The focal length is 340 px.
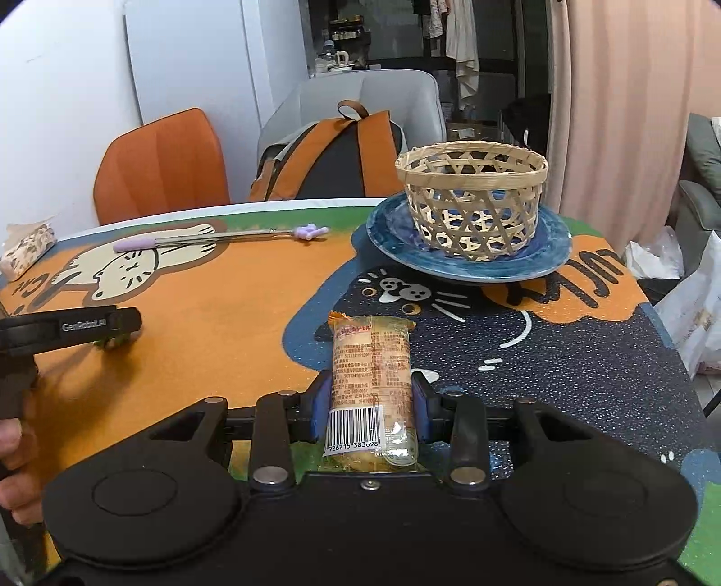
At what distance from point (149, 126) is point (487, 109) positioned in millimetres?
2688

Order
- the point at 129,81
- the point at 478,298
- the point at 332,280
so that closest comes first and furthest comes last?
the point at 478,298
the point at 332,280
the point at 129,81

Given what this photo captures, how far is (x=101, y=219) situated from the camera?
801 mm

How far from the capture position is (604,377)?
0.157 meters

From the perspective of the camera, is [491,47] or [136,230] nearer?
[136,230]

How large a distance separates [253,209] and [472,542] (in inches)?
16.47

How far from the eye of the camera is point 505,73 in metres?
2.273

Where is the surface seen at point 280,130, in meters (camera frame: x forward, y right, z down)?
(0.727, -0.218, -0.403)

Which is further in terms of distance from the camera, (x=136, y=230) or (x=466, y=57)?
(x=466, y=57)

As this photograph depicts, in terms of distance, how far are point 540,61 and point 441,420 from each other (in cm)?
276.7

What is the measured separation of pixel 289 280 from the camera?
260 mm

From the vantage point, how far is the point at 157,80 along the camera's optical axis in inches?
30.89

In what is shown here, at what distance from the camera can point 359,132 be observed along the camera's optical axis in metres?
0.602

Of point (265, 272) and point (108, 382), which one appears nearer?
point (108, 382)

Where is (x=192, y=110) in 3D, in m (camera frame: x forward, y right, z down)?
(0.825, -0.555, -0.584)

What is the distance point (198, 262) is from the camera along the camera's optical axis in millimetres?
302

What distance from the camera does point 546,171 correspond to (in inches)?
7.30

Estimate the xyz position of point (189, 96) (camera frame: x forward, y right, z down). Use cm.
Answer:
(83.0, -58.1, -64.7)

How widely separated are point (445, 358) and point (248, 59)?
1.019m

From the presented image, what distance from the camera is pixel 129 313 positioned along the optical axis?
174 mm

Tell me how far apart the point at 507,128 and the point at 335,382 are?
1.604 m

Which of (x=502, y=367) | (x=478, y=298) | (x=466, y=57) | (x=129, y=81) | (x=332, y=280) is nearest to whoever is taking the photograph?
(x=502, y=367)

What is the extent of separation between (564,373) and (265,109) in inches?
40.19
